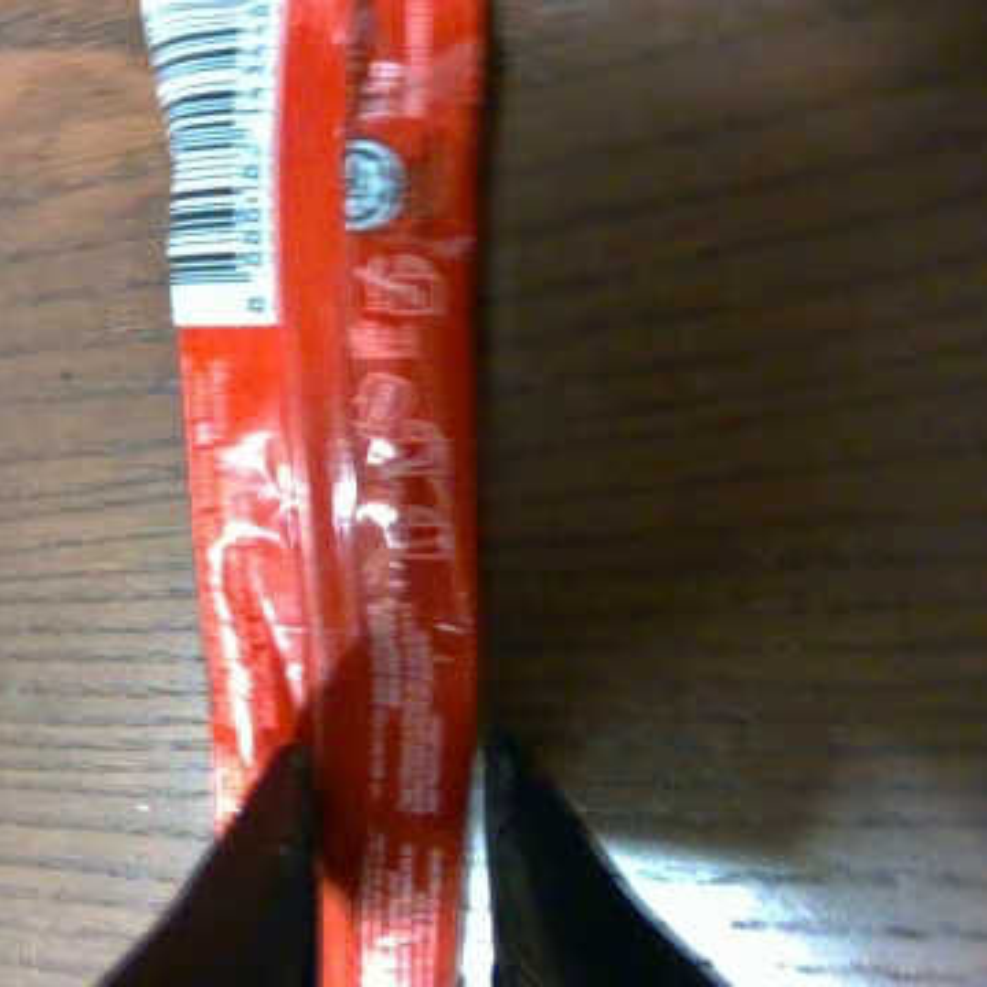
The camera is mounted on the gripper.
Q: Along the gripper's axis, how far is the red packet located at <319, 91> ahead of the jaws? Reply in plain English.
A: Moving straight along its axis, the tool tip reaches the level of the red packet located at <319, 91> after 0.017 metres.
Q: lateral offset of the red packet located at <319, 91> from the end effector's fingertips. Reply in plain English.
A: The side offset from the fingertips to the red packet located at <319, 91> works out to 0.006 metres to the left.
Q: how far up or down should you move the gripper, in its own frame, to line up on the red packet located at <319, 91>? Reply in plain English.
A: From the hand camera's perspective, the red packet located at <319, 91> is offset from the gripper centerline by 0.070 metres up.
